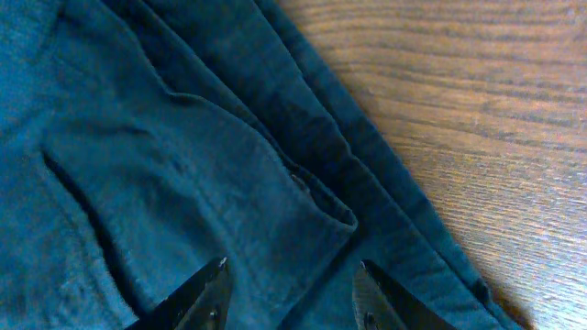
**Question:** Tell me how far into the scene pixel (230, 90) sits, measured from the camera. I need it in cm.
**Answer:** 13.2 cm

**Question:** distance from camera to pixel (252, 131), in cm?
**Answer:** 12.3 cm

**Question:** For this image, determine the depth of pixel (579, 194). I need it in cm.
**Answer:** 8.9 cm

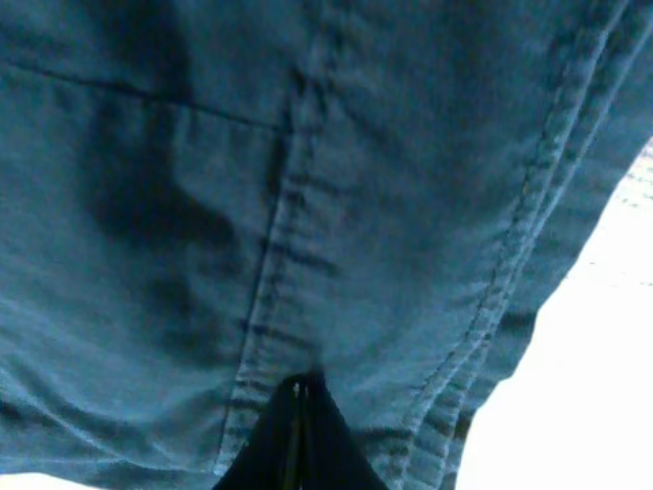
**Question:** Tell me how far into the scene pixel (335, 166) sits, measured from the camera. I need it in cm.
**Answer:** 7.3 cm

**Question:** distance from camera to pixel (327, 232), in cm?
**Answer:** 7.8 cm

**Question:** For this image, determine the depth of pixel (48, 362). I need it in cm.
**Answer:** 9.3 cm

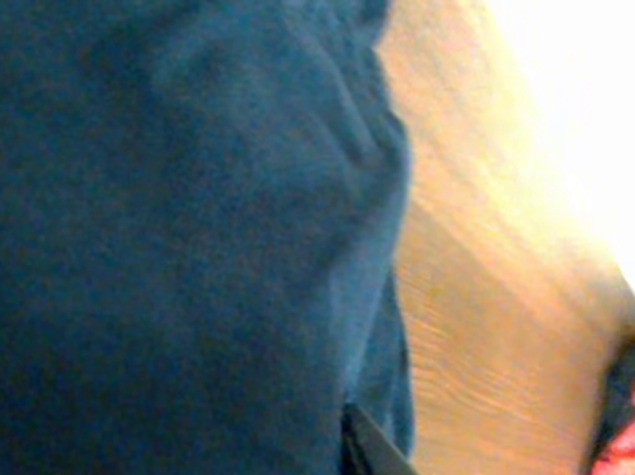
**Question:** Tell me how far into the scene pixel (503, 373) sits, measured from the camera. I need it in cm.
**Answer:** 47.8 cm

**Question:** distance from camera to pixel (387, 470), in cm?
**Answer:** 6.9 cm

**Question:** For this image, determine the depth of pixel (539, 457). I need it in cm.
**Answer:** 59.7 cm

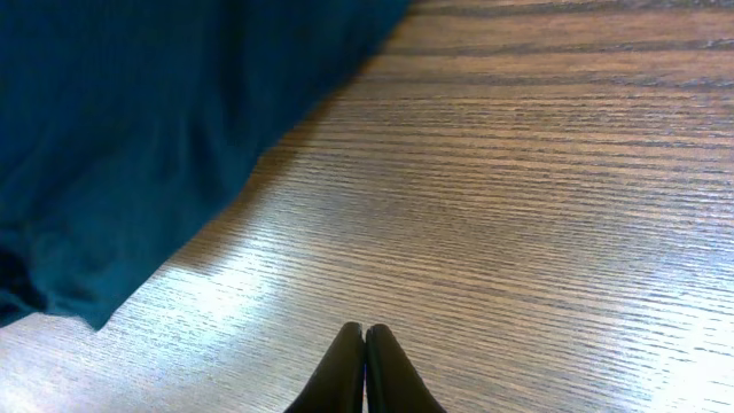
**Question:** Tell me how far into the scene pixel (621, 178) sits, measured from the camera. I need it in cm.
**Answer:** 10.9 cm

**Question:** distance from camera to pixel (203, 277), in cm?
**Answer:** 18.5 cm

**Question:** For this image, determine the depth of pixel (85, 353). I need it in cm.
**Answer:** 24.3 cm

